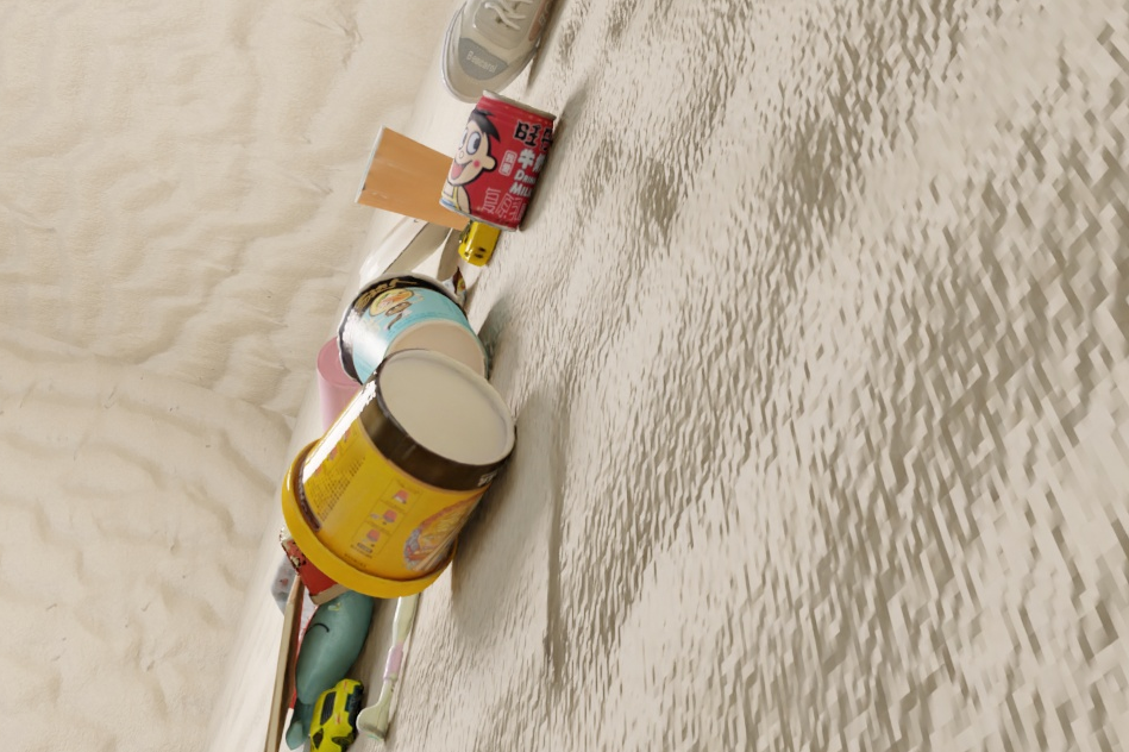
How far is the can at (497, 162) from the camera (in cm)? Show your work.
Endpoints: (521, 103), (476, 221)
Actual span ~ 9.8 cm
Span in pixels = sqrt((521 - 476)**2 + (221 - 103)**2) = 126 px
Focal length ~ 1090 px
Depth = focal length * actual span / span in pixels = 1090 * 9.8 / 126 = 84.8 cm
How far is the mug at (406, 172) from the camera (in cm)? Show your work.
Endpoints: (361, 185), (469, 221)
Actual span ~ 11.0 cm
Span in pixels = sqrt((469 - 361)**2 + (221 - 185)**2) = 114 px
Depth = focal length * actual span / span in pixels = 1090 * 11.0 / 114 = 105.2 cm
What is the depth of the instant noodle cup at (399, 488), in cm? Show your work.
Endpoints: (459, 362), (332, 579)
Actual span ~ 15.3 cm
Span in pixels = sqrt((459 - 332)**2 + (579 - 362)**2) = 251 px
Depth = focal length * actual span / span in pixels = 1090 * 15.3 / 251 = 66.4 cm
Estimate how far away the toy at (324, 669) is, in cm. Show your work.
Endpoints: (366, 595), (289, 748)
Actual span ~ 14.4 cm
Span in pixels = sqrt((366 - 289)**2 + (748 - 595)**2) = 171 px
Depth = focal length * actual span / span in pixels = 1090 * 14.4 / 171 = 91.8 cm
